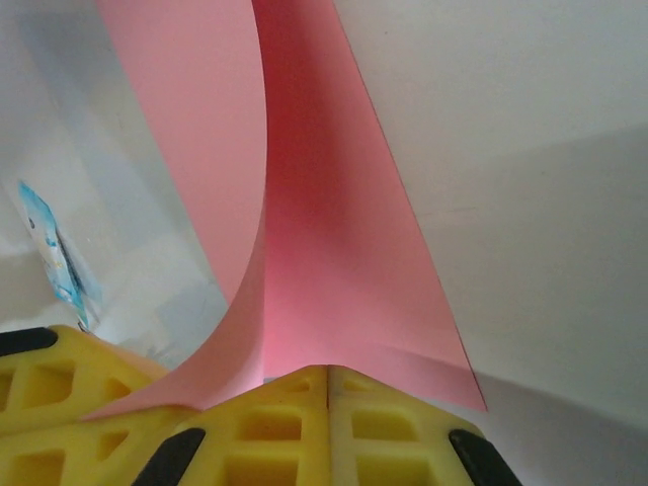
Operator: Please report the distance between the lens and the spot at pixel [168, 110].
1) 0.29 metres
2) 0.15 metres
Robot: 2) 0.15 metres
Operator: Depth estimate for the spot at pixel [494, 352], please.
1) 0.09 metres
2) 0.17 metres
Robot: 1) 0.09 metres
Operator: For this photo, is the spot at pixel [619, 381] or the spot at pixel [247, 127] closer to the camera?
1) the spot at pixel [247, 127]
2) the spot at pixel [619, 381]
Robot: 2) the spot at pixel [619, 381]
Operator: How far is the spot at pixel [215, 286] from where the picture was taken?
1) 0.38 metres
2) 0.78 metres
3) 0.19 metres
4) 1.58 metres
Robot: 3) 0.19 metres
Operator: In the actual world, the spot at pixel [442, 271] is how far from the spot at pixel [497, 370]?
Robot: 0.03 metres
Operator: In this picture, how far from the camera is the spot at pixel [497, 370]?
1) 0.05 metres
2) 0.01 metres
3) 0.02 metres
4) 0.09 metres
Robot: 4) 0.09 metres
Operator: Kindly provide the distance between the spot at pixel [215, 286] and the spot at pixel [247, 127].
1) 0.09 metres
2) 0.20 metres
3) 0.42 metres
Robot: 1) 0.09 metres
Operator: distance camera the spot at pixel [442, 271]
1) 0.27 metres
2) 0.16 metres
3) 0.09 metres
Robot: 3) 0.09 metres
